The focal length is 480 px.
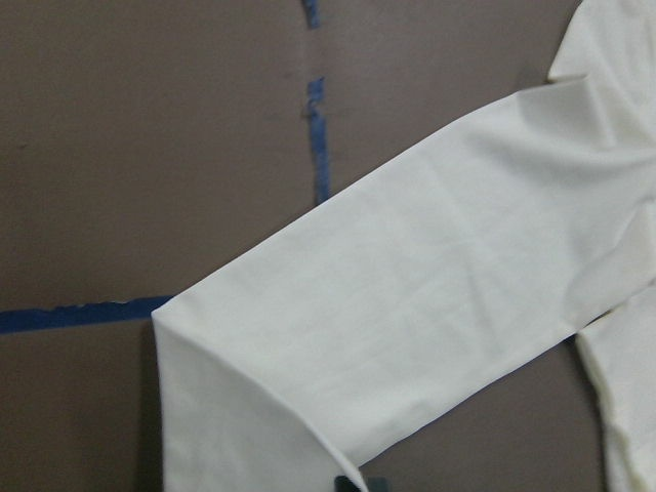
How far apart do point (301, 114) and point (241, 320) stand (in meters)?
0.117

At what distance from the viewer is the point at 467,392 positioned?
10.89 inches

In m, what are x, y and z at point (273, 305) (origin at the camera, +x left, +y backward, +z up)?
(0.029, -0.248, -0.030)

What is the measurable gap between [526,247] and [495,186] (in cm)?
4.3

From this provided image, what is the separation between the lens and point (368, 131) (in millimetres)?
276

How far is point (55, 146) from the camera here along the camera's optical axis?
0.226 metres

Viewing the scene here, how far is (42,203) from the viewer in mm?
222

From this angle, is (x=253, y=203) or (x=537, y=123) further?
(x=537, y=123)

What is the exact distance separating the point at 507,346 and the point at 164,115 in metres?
0.234

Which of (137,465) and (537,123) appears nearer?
(137,465)

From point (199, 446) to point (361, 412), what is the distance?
0.276 feet

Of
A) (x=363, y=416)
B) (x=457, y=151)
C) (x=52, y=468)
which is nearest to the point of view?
(x=52, y=468)

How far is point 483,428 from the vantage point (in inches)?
10.94

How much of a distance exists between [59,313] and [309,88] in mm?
171

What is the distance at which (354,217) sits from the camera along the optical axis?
0.876 feet

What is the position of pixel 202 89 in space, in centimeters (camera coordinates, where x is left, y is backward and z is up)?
(6.6, -24.8, 8.3)

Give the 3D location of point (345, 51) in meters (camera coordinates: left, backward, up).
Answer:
(-0.010, -0.275, 0.114)

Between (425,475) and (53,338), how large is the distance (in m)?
0.204

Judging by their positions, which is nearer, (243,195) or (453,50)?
(243,195)

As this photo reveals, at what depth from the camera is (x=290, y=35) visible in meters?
0.266

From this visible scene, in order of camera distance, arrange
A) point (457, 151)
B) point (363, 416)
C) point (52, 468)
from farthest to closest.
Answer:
point (457, 151) > point (363, 416) > point (52, 468)

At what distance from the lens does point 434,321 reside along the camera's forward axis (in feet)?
0.896

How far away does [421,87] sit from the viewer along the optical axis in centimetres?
28.8
